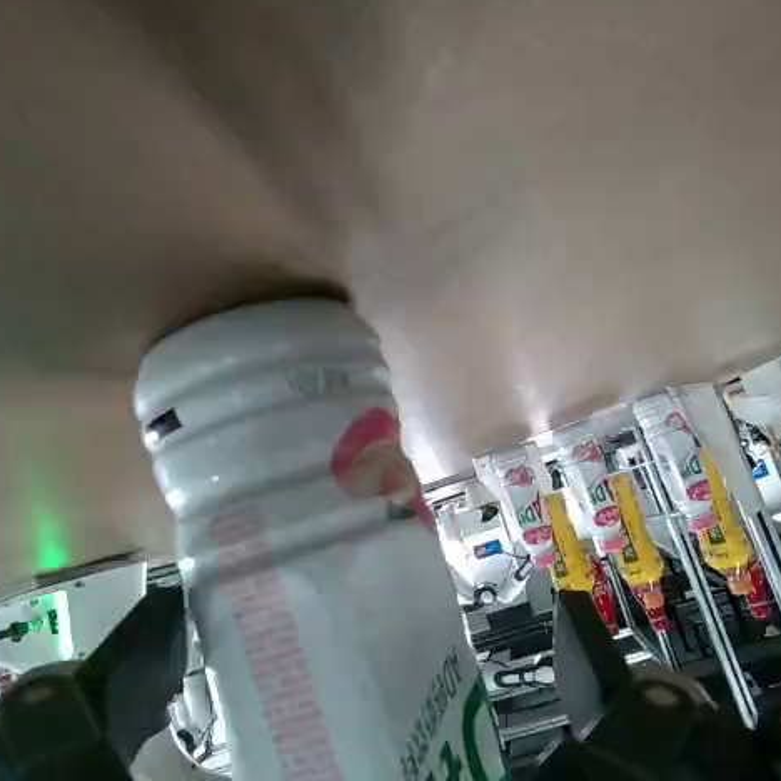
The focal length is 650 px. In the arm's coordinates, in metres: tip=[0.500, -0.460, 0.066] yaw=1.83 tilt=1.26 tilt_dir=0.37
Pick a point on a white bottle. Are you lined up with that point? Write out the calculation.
White bottle: at (341, 660)
Where the gripper would land if lowered straight down: (288, 321)
Gap right in the picture ≈ -0.008 m, ignoring height (the point only appears right of the landing spot because of the viewpoint)
Gap up in the picture ≈ 0.023 m, ignoring height (the point only appears below the landing spot because of the viewpoint)
Picture right, in the arm's axes = (cos(yaw), sin(yaw)) = (cos(1.83), sin(1.83)) = (-0.256, 0.967)
Picture up, in the arm's axes = (-sin(yaw), cos(yaw)) = (-0.967, -0.256)
Move = gap right × picture right + gap up × picture up = -0.008 × (-0.256, 0.967) + 0.023 × (-0.967, -0.256) = (-0.020, -0.014) m
Target = tip + move = (0.500, -0.460) + (-0.020, -0.014) = (0.480, -0.474) m
Distance to move = √((-0.020)² + (-0.014)²) = 0.024 m
Lined up (within 0.02 m)? 0.024 ≥ 0.02, so no
